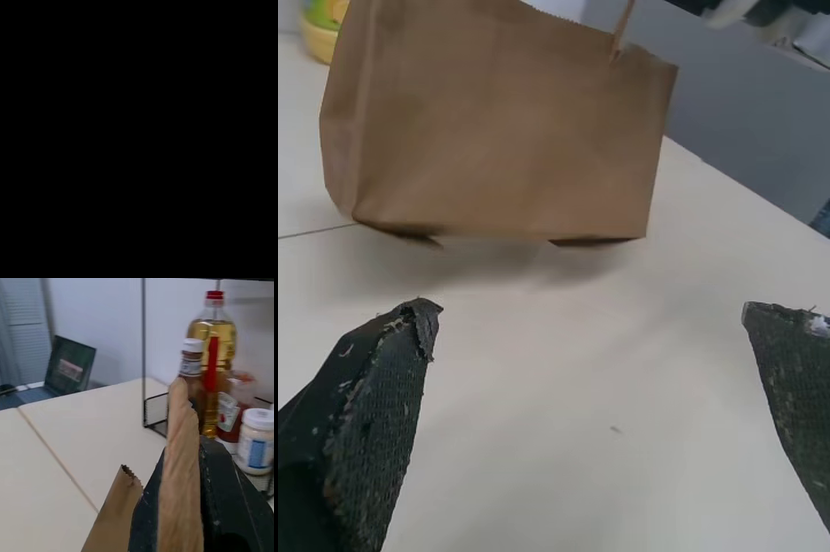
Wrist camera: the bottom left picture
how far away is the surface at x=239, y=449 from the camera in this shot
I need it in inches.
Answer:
17.8 inches
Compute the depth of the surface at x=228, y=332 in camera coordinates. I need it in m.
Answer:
0.475 meters
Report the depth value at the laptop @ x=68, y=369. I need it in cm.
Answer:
117.9 centimeters
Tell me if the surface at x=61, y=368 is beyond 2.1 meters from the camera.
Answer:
no
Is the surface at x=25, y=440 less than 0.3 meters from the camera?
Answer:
no
